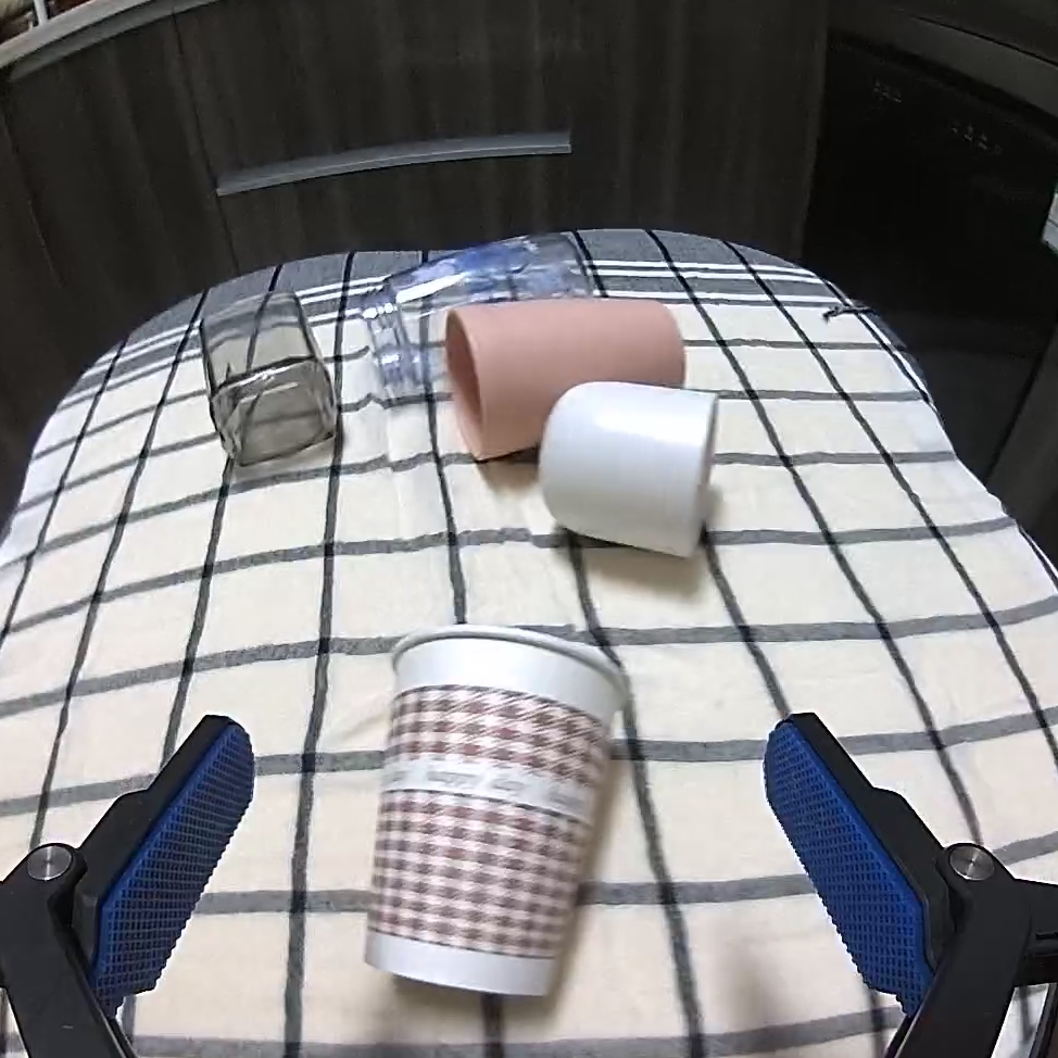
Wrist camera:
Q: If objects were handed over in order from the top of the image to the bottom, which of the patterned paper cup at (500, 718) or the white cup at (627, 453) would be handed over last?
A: the patterned paper cup
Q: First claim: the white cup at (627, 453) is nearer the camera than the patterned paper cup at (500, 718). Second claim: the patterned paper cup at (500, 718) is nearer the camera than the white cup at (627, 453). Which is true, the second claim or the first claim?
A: the second claim
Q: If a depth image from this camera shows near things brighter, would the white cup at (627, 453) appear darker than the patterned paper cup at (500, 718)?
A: yes
